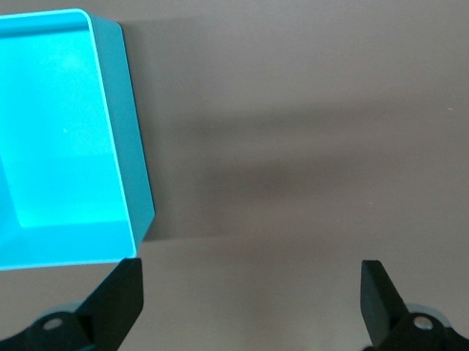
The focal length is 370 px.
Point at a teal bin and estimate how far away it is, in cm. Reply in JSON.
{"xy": [60, 193], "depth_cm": 58.2}
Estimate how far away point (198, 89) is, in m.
0.542
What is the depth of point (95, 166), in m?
0.571
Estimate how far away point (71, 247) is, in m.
0.524
